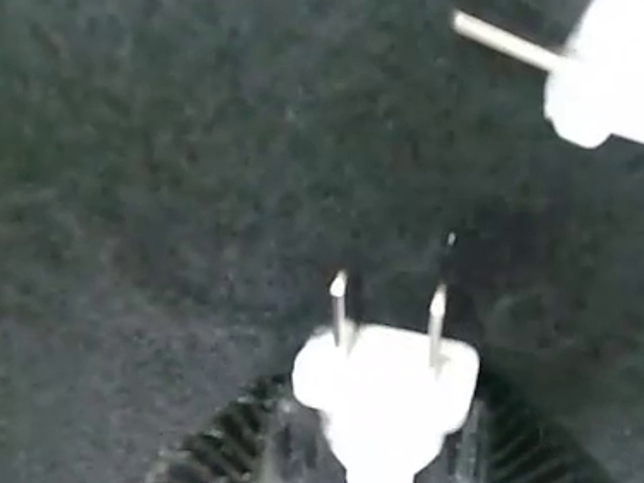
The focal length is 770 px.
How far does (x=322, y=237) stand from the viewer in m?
0.09

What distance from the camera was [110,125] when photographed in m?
0.09

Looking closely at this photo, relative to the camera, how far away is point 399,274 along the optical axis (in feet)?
0.31

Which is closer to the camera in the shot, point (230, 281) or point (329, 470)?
point (230, 281)

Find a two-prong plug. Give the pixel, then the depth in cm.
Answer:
(379,377), 9.7 cm

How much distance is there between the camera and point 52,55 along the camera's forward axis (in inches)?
3.22

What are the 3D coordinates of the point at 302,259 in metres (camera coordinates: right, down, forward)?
(-0.002, 0.002, 0.095)

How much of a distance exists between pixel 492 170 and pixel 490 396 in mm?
36

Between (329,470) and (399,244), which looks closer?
(399,244)

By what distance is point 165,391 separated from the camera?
110 millimetres

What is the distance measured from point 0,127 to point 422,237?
4.7cm

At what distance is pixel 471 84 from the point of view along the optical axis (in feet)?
0.26

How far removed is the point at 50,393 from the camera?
0.11m

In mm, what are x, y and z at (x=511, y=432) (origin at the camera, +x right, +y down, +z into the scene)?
(26, 26, 102)

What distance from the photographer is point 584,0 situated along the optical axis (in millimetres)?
74

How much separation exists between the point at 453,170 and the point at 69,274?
4.8 centimetres

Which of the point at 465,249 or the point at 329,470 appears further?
the point at 329,470
